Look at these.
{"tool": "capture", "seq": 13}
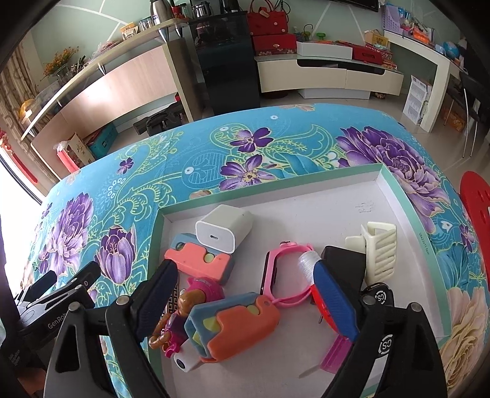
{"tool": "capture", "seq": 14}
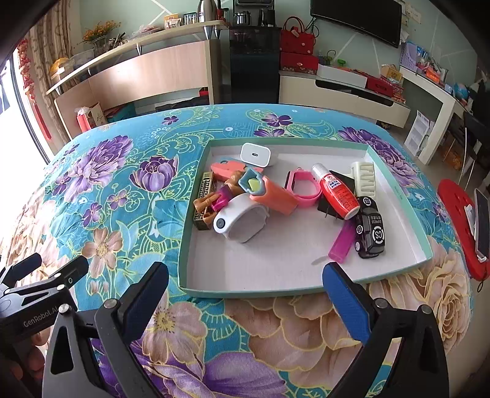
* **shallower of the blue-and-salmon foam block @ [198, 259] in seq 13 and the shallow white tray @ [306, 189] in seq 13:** the blue-and-salmon foam block
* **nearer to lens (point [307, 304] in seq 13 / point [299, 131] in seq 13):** point [307, 304] in seq 13
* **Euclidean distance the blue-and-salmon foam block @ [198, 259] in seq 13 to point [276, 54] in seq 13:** 142 cm
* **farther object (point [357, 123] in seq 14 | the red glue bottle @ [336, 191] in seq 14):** point [357, 123] in seq 14
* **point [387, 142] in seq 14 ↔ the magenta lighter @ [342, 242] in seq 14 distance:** 35 cm
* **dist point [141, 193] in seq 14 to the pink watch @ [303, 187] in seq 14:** 24 cm
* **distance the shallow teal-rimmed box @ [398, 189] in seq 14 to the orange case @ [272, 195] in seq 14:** 22 cm
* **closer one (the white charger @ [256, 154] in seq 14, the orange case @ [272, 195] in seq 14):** the orange case
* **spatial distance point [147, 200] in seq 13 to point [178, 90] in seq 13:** 76 cm
